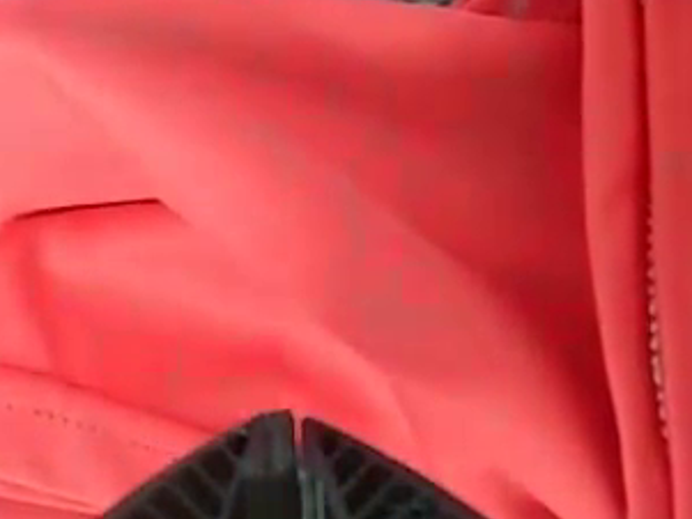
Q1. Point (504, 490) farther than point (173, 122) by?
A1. Approximately 0.9 inches

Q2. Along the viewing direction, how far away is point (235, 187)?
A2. Approximately 5.5 inches

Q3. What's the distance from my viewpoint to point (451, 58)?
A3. Approximately 6.4 inches

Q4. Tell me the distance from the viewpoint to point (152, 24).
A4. Approximately 6.1 inches

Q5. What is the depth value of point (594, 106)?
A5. Approximately 5.6 inches

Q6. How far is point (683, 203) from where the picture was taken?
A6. Approximately 5.7 inches

